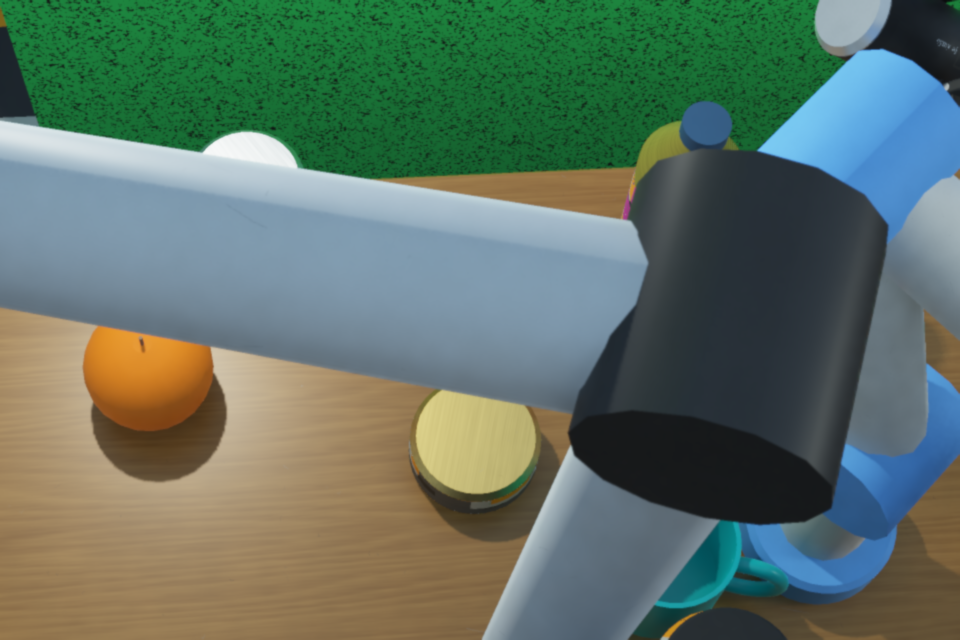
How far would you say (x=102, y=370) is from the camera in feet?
3.862

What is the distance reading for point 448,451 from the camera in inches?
47.36

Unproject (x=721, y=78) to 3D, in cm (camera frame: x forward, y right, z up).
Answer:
(194.9, 25.0, 25.0)

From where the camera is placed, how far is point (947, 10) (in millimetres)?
1056

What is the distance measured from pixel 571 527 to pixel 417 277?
157 mm

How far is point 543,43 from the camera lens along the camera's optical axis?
1.856 m

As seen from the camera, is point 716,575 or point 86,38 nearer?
point 716,575

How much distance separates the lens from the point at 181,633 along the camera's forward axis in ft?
3.879

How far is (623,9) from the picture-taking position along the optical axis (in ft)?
5.939

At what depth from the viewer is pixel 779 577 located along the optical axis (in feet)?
3.787

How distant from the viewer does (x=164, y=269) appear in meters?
0.529

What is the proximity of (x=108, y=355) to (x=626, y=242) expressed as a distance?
2.377 feet

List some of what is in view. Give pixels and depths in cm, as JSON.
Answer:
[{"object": "can", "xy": [473, 451], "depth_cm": 120.4}]

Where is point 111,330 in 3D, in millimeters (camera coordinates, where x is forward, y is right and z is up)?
(1184, -232, -7)

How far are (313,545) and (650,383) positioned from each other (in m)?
0.759

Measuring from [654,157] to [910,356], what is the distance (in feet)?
0.847

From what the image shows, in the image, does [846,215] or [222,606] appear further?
[222,606]

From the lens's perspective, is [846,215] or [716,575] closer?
[846,215]
